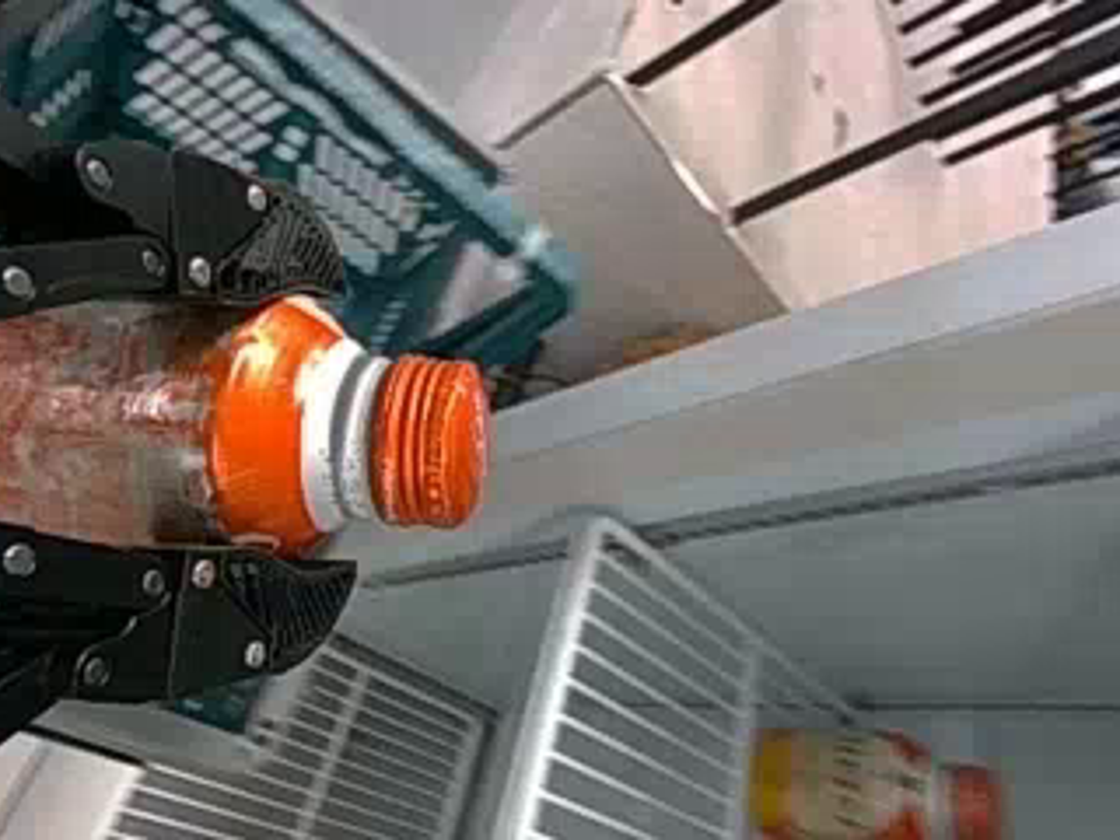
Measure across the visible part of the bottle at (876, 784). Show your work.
Actual span: about 12.7 cm
Opposite edges: (754, 784), (995, 784)
Span in the image = 995 - 754 = 241 px
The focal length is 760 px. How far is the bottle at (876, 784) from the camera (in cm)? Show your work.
Distance = focal length * actual span / span in the image = 760 * 12.7 / 241 = 40.0 cm
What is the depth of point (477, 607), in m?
0.597
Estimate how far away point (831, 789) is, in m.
0.412
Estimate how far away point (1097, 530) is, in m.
0.335
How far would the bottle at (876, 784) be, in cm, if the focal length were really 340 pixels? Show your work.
Distance = focal length * actual span / span in the image = 340 * 12.7 / 241 = 17.9 cm
